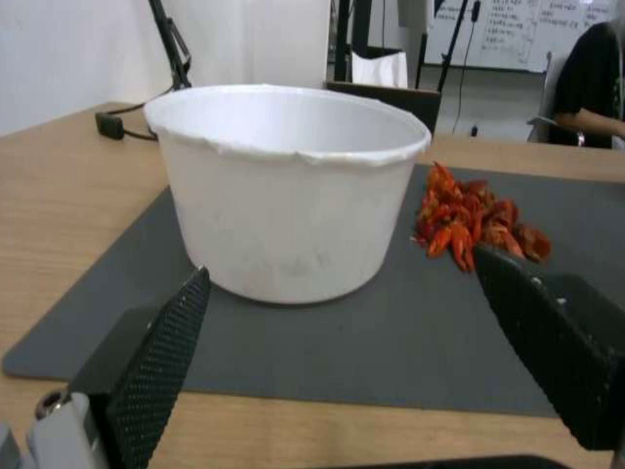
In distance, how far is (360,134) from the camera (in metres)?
0.345

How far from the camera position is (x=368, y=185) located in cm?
19.6

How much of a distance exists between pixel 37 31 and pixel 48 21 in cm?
3.1

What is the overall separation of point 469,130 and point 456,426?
2993mm

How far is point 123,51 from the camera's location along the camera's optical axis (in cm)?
68.7

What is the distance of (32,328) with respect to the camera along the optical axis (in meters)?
0.196

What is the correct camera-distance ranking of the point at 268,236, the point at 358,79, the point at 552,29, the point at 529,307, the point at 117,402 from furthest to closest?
the point at 552,29 → the point at 358,79 → the point at 268,236 → the point at 529,307 → the point at 117,402

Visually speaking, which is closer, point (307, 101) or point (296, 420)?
point (296, 420)

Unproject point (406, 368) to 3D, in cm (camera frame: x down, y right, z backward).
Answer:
(6.1, 5.7, -19.4)

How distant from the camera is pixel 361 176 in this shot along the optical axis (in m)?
0.190

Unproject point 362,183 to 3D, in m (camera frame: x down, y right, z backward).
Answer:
(-0.023, 0.030, -0.193)

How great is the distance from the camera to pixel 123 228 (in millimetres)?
302

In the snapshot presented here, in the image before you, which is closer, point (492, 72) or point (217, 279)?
point (217, 279)

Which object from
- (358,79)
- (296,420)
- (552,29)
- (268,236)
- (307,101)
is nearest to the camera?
(296,420)

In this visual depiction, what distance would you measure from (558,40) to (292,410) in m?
2.964

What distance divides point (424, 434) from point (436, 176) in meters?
0.285

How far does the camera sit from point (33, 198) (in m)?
0.334

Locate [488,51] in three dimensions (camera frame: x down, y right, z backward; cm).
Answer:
(-100.1, 129.0, -232.4)

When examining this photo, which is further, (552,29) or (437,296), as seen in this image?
(552,29)

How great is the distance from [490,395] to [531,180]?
443 mm

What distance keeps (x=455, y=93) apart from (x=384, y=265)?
2.760 meters

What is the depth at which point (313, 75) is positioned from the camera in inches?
26.27

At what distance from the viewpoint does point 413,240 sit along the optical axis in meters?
0.320
